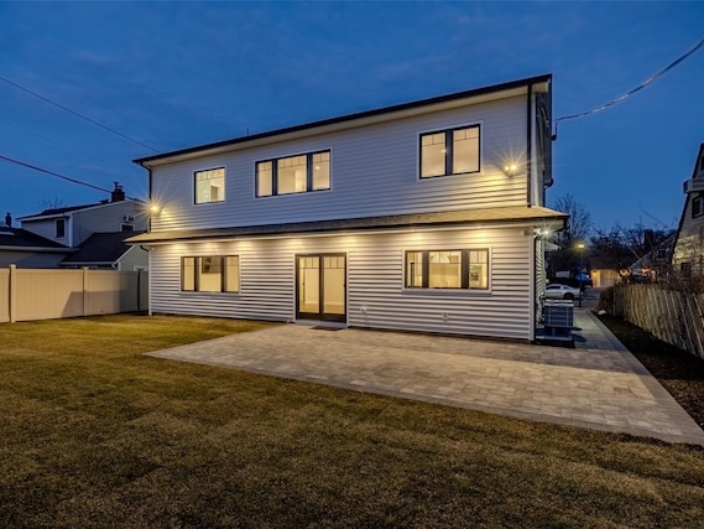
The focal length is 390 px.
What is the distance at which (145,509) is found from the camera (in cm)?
266

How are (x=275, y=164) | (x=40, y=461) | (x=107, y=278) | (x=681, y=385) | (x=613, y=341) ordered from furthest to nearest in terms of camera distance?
(x=107, y=278) > (x=275, y=164) > (x=613, y=341) > (x=681, y=385) > (x=40, y=461)

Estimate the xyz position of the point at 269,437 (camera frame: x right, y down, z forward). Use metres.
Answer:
(-0.85, 1.77, 3.90)

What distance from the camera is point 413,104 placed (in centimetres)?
999

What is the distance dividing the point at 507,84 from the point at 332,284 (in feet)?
23.0

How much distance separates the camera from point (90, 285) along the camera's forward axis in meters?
14.4

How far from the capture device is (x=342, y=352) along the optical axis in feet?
26.5

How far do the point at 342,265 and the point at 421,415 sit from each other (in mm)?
7238

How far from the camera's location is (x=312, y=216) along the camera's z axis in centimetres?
1182

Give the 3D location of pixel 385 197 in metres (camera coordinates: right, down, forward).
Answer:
(0.92, -1.86, 10.78)

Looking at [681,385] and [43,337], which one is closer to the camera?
[681,385]

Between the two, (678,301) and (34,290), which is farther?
(34,290)

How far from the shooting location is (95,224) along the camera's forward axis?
80.0ft

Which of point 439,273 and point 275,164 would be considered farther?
point 275,164

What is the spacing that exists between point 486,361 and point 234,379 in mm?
4571

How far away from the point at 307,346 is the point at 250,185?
6.63 meters

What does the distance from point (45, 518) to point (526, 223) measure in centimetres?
872

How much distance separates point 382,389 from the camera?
5.59 m

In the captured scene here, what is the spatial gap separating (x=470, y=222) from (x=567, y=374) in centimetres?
379

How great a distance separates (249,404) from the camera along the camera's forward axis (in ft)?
16.1

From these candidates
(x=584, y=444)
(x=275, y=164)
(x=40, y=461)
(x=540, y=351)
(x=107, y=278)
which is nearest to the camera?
(x=40, y=461)

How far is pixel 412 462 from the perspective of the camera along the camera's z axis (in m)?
3.43

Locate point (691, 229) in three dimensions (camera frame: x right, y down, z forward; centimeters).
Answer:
(1686, -173, 1985)
